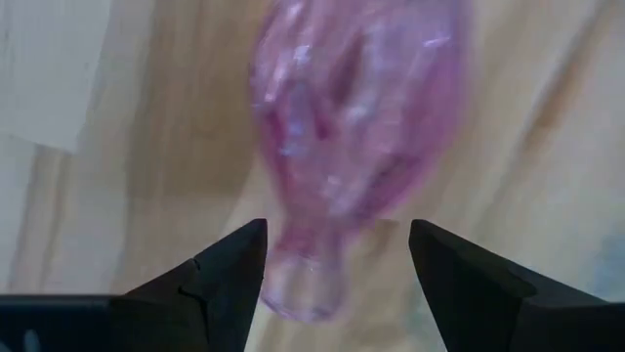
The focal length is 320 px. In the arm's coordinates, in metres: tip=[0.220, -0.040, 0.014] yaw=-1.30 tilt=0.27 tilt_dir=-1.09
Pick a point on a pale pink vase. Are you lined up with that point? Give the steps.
Pale pink vase: at (353, 127)
Going straight down, the gripper lands at: (321, 204)
Error right in the picture ≈ 0.013 m
Error up in the picture ≈ 0.033 m
Picture right, in the arm's axes = (cos(yaw), sin(yaw)) = (cos(-1.30), sin(-1.30)) = (0.267, -0.964)
Picture up, in the arm's axes = (-sin(yaw), cos(yaw)) = (0.964, 0.267)
Move = error right · picture right + error up · picture up = 0.013 · (0.267, -0.964) + 0.033 · (0.964, 0.267) = (0.035, -0.004) m
Goal = tip + move = (0.220, -0.040) + (0.035, -0.004) = (0.255, -0.044) m
Distance to move = √(0.035² + (-0.004)²) = 0.035 m
Lined up (within 0.02 m)? 0.035 ≥ 0.02, so no
